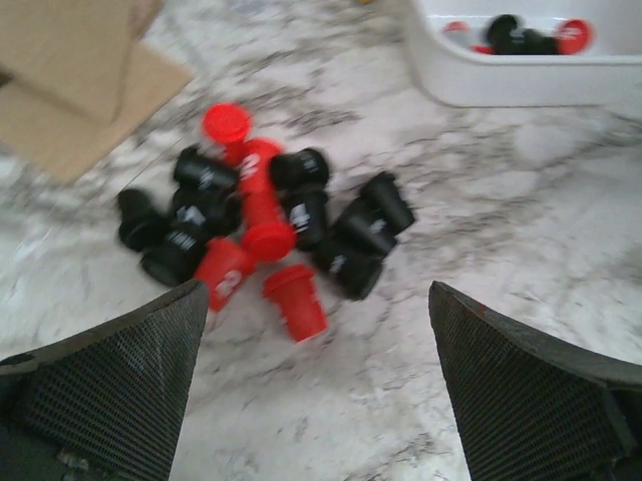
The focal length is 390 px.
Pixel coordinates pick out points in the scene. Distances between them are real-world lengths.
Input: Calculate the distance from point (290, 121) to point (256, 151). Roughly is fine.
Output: About 0.07 metres
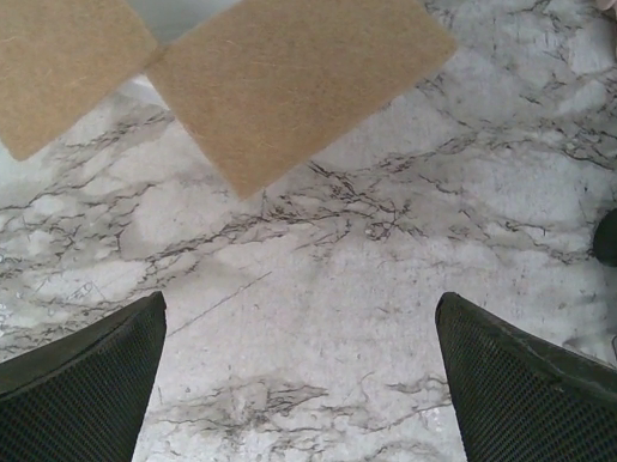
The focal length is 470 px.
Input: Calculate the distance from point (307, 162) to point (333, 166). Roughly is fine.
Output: About 0.02 metres
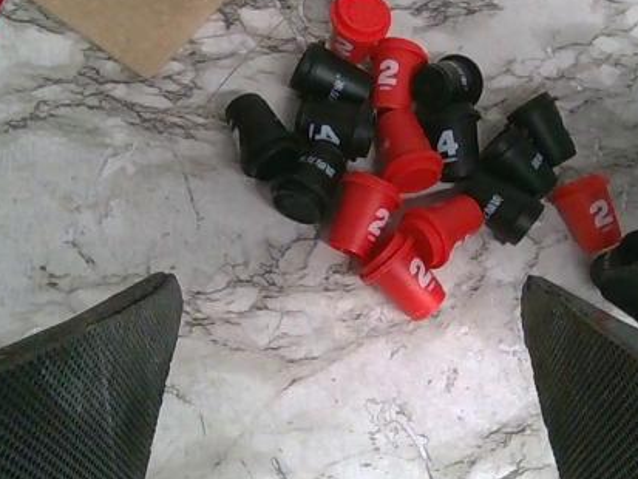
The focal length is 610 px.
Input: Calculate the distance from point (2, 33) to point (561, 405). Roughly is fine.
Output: About 0.36 metres
